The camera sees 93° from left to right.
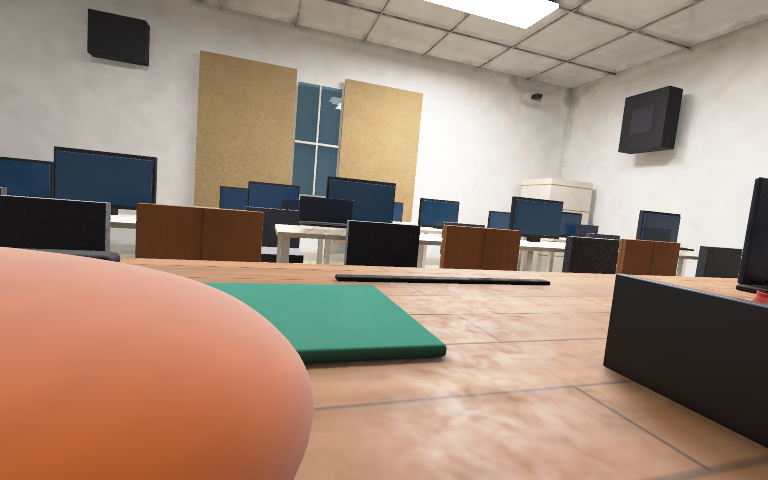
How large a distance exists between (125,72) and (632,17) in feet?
20.647

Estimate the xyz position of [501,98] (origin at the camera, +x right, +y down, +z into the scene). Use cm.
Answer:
(204.4, -246.1, 639.7)

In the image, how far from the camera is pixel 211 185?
5.045 metres

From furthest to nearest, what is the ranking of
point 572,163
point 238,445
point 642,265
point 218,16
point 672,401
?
point 572,163
point 218,16
point 642,265
point 672,401
point 238,445

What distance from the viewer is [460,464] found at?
0.240 m

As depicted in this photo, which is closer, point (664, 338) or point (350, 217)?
point (664, 338)

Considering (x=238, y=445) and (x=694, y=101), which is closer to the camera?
(x=238, y=445)

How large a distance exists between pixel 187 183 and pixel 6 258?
18.503 ft

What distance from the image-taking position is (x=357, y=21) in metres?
5.028

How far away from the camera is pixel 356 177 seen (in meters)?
5.644

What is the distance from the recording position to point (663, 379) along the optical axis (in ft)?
1.196

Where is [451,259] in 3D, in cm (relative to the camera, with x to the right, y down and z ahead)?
(33.7, 9.7, 183.7)

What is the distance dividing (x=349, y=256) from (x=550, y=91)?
6262 millimetres

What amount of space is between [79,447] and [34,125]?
6.294 meters

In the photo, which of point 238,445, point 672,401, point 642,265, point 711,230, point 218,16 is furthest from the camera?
point 218,16

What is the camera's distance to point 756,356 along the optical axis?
29.8 cm

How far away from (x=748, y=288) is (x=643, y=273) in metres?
1.125

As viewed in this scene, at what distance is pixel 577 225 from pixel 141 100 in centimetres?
584.7

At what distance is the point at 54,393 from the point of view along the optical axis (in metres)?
0.061

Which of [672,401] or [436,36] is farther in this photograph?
[436,36]

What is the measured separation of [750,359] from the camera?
301 mm

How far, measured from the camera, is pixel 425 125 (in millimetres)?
6027

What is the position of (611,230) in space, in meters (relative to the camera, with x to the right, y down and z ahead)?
(3.639, -0.152, 5.882)
